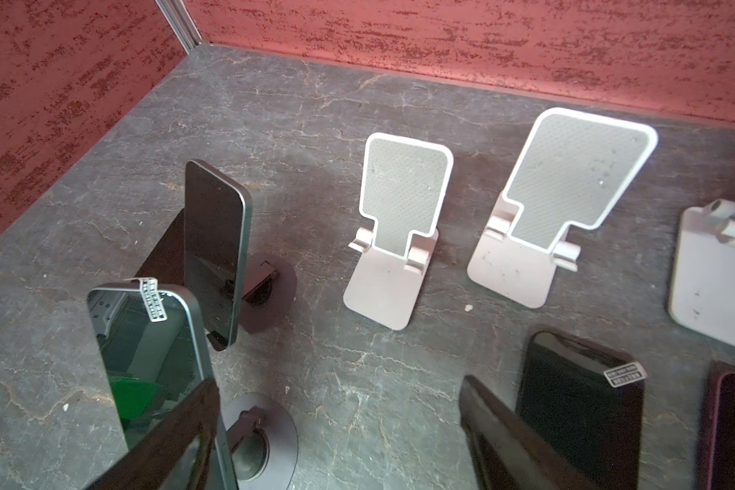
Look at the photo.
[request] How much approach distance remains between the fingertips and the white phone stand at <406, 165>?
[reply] The white phone stand at <406, 165> is 14.7 cm ahead.
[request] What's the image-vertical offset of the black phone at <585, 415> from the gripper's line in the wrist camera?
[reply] It's 11.3 cm down.
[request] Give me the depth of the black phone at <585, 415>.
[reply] The black phone at <585, 415> sits about 20.2 cm away.
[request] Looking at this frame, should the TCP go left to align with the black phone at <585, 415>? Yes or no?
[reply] No
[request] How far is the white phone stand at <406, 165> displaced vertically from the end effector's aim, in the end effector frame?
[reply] Nudge it 3.8 cm up.
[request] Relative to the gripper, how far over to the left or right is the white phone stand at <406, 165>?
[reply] For the white phone stand at <406, 165>: 5.7 cm to the right.
